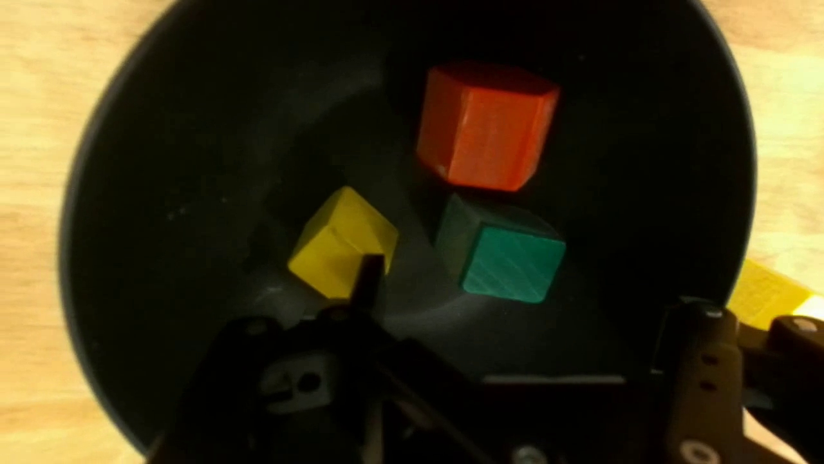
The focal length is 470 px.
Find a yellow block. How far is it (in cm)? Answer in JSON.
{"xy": [347, 231], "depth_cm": 15.0}
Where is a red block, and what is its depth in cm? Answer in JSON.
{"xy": [490, 102], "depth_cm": 12.4}
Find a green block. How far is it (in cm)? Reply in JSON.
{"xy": [502, 249], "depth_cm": 14.7}
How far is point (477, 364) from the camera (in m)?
0.184
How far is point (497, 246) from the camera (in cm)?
14.7
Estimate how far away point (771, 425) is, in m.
0.114
